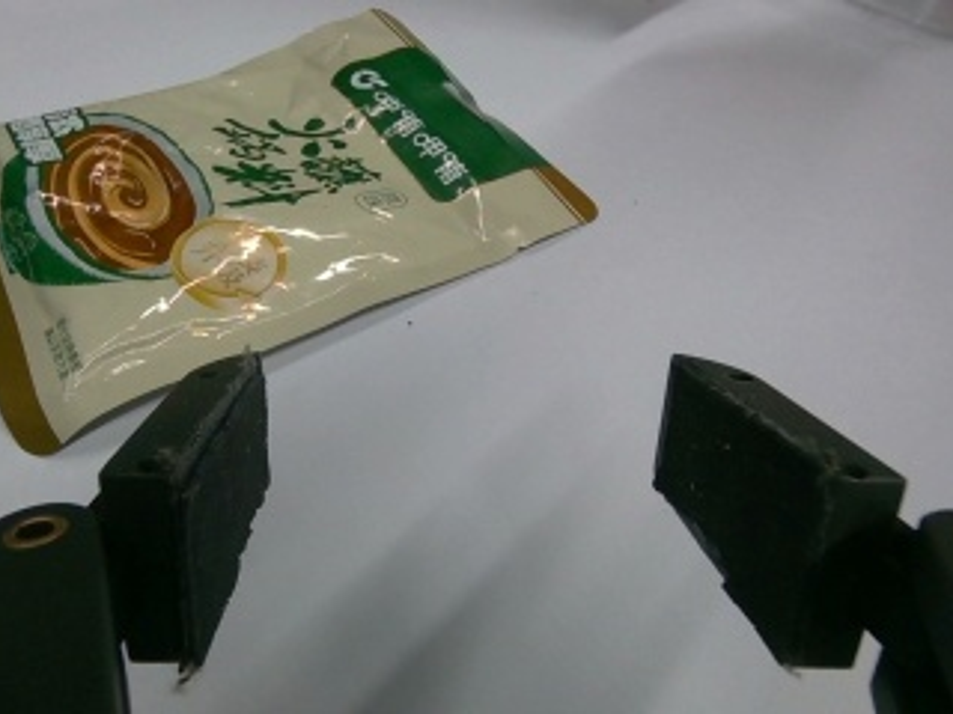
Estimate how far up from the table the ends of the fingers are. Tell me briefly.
The tips are 4.4 centimeters up.
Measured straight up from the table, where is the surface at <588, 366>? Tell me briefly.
Its height is 0.0 centimeters.
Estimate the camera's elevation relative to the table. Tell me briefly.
The camera is at 13.9 centimeters.
